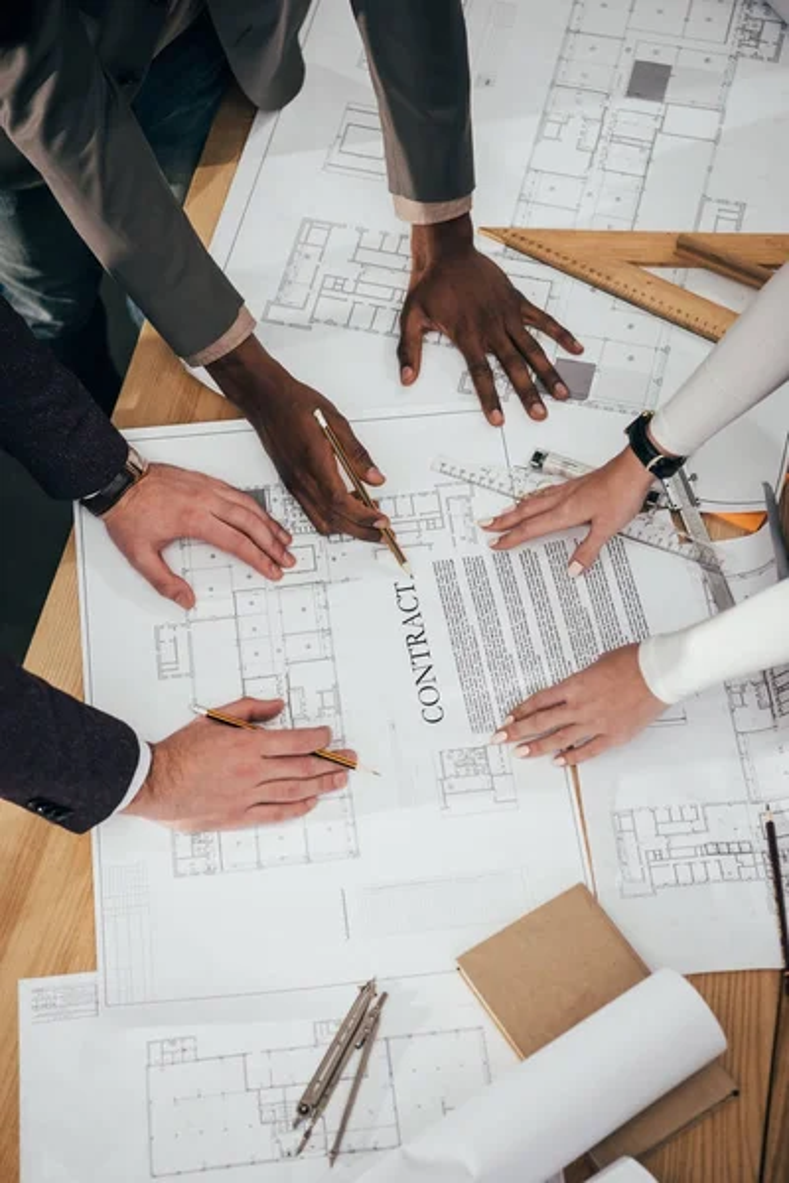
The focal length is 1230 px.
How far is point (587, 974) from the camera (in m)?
1.201
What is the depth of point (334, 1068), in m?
1.173
